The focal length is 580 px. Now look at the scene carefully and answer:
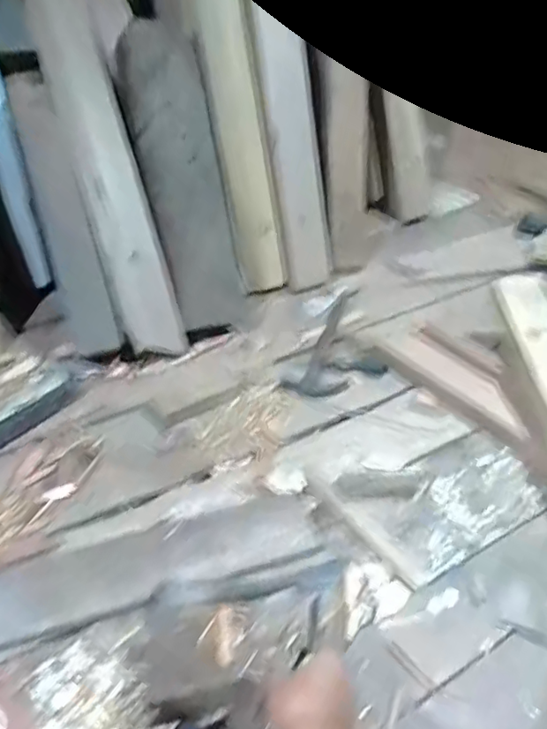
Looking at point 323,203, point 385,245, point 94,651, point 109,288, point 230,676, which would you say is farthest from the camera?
point 385,245

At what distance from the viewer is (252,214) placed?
1201mm

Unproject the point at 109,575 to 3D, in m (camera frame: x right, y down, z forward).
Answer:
(-0.213, 0.276, 0.763)

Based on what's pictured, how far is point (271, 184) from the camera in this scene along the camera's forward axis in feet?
3.98

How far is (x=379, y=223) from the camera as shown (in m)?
1.57

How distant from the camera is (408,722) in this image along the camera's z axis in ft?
2.18

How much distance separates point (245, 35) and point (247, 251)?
40.3 cm

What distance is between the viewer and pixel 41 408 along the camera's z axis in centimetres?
96.6

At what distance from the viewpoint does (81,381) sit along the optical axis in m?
1.03

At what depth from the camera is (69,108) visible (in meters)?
1.06

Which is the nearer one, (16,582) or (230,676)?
(230,676)

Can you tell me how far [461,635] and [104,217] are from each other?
0.85 m

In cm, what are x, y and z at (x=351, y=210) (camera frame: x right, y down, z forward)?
(17.9, -35.3, 134.0)

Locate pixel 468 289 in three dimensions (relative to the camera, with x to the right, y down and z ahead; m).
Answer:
(0.396, -0.151, 1.184)

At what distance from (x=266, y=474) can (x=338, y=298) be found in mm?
492

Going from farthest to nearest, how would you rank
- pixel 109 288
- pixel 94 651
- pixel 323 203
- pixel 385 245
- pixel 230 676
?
pixel 385 245
pixel 323 203
pixel 109 288
pixel 94 651
pixel 230 676

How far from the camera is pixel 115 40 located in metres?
1.09

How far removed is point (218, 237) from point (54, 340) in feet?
1.22

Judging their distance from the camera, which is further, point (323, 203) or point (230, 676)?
point (323, 203)

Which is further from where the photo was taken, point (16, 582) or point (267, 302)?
point (267, 302)

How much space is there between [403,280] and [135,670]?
0.95 meters

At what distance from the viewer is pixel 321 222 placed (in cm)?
128.2

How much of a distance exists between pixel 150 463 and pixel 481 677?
1.793ft
